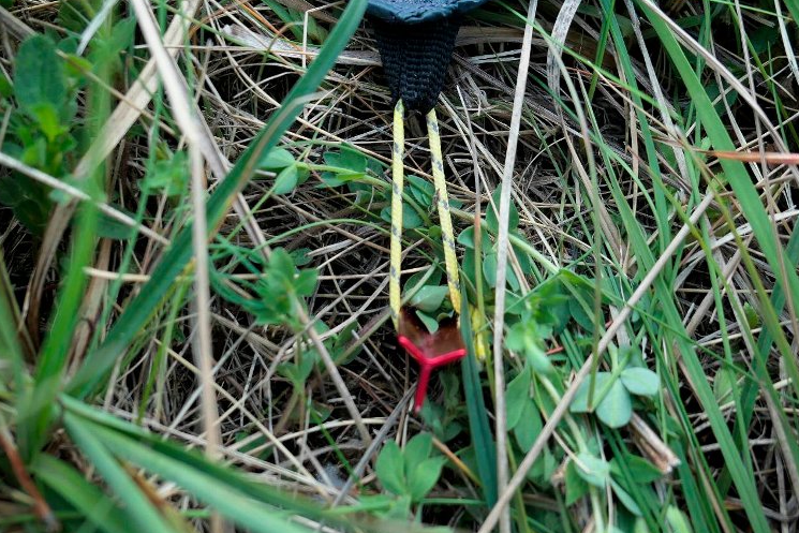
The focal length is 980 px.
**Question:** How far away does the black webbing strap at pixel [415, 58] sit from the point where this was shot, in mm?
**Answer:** Approximately 305 millimetres.

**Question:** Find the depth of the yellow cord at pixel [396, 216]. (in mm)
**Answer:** Approximately 287 millimetres.

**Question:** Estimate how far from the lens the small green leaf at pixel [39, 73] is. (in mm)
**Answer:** Approximately 240 millimetres.

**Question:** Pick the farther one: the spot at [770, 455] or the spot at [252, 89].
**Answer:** The spot at [252, 89].

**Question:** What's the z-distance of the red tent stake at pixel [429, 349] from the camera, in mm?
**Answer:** Approximately 267 millimetres.

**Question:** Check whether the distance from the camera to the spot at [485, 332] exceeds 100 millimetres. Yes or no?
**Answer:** Yes.

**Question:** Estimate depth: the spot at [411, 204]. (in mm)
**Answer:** Approximately 296 millimetres.

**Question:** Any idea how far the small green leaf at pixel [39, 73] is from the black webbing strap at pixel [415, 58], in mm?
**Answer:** Approximately 114 millimetres.

